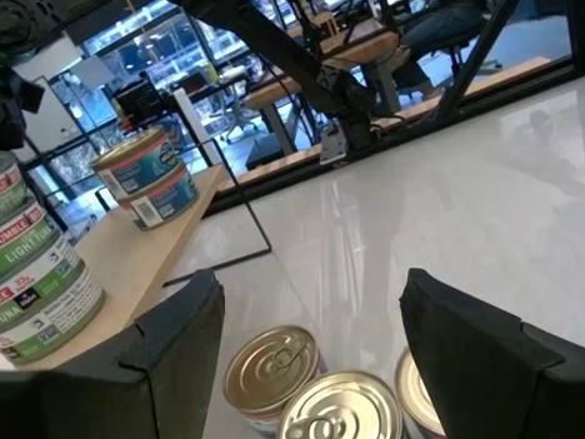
From this vantage point, how far off is point x=449, y=372?
1) 3 inches
2) 6 inches
Answer:
1) 3 inches
What's the 3D distance point x=530, y=289 to point x=423, y=163?
1) 12 inches
2) 23 inches
Answer:
1) 12 inches
Is point x=423, y=163 less than 20 inches away from where the picture was taken?
1) Yes
2) No
Answer:
2) No
From where this photo was taken, how far away is point x=208, y=334?
1) 20 inches
2) 11 inches
3) 3 inches
4) 6 inches
Answer:
3) 3 inches
